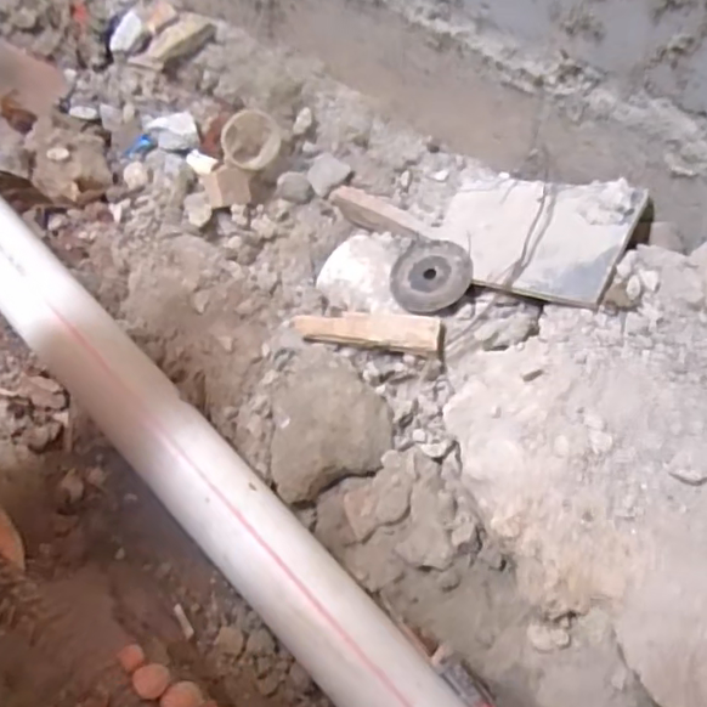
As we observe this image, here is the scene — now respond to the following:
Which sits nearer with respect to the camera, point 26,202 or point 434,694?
point 434,694

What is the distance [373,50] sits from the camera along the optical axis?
0.79m

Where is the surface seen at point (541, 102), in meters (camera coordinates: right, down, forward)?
(0.184, -0.245, 0.680)

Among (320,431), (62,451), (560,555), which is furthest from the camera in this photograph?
(62,451)

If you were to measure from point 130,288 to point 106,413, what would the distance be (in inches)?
7.26

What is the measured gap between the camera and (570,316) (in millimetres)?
653

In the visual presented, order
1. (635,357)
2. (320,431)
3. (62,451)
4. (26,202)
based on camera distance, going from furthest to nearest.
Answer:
(26,202) > (62,451) > (320,431) > (635,357)

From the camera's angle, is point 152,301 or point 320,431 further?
point 152,301

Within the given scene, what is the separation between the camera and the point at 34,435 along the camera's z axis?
0.81m

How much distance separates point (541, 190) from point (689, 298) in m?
0.18

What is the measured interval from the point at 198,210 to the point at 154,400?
25.6 cm

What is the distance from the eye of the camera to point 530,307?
70.5cm

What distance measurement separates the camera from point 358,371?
725 mm

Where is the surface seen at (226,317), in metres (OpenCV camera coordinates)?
(-0.148, -0.042, 0.809)

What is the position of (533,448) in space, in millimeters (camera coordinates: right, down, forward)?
(153, 81, 589)

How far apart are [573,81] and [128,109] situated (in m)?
0.61

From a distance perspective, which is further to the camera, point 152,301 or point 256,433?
point 152,301

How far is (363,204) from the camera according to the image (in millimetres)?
810

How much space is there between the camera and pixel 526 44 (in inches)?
25.66

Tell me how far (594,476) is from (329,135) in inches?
20.96

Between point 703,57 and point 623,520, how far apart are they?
0.37 metres

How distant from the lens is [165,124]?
0.92m

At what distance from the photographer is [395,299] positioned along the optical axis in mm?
740
